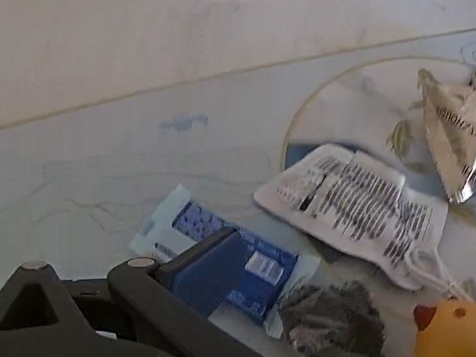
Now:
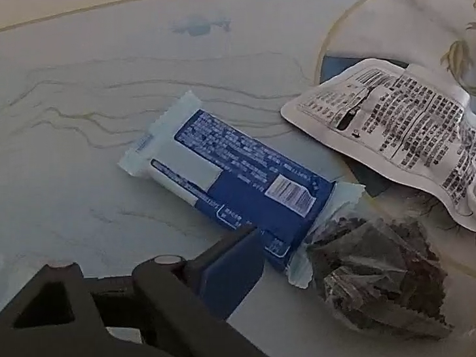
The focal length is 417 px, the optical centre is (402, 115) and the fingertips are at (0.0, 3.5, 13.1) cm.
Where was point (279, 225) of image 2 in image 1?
[256, 291]
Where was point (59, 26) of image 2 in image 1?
[63, 122]
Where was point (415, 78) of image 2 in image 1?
[360, 165]
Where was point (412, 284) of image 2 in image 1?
[354, 335]
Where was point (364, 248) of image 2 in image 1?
[319, 309]
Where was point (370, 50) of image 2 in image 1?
[325, 136]
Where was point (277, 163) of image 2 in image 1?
[253, 242]
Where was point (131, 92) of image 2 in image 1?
[132, 184]
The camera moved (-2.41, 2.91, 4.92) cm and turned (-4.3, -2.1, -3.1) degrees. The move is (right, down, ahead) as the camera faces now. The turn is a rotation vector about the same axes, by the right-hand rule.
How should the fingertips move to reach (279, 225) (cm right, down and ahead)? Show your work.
In image 1: (256, 291)
Lens distortion: too large to triangulate
Estimated depth ≈ 15.5 cm
Right of the camera ≈ -4.8 cm
Down from the camera ≈ 4.3 cm
Offset = (right, down, depth) − fingertips = (-4.8, 4.3, 15.5) − (0.0, 3.5, 13.1) = (-4.8, 0.8, 2.4) cm
Between the fingers? no
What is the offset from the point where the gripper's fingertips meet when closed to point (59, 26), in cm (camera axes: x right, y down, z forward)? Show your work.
In image 1: (63, 122)
Lens distortion: too large to triangulate
Estimated depth ≈ 19.8 cm
Right of the camera ≈ -22.2 cm
Down from the camera ≈ -5.8 cm
Offset = (right, down, depth) − fingertips = (-22.2, -5.8, 19.8) − (0.0, 3.5, 13.1) = (-22.2, -9.3, 6.7) cm
Between the fingers? no
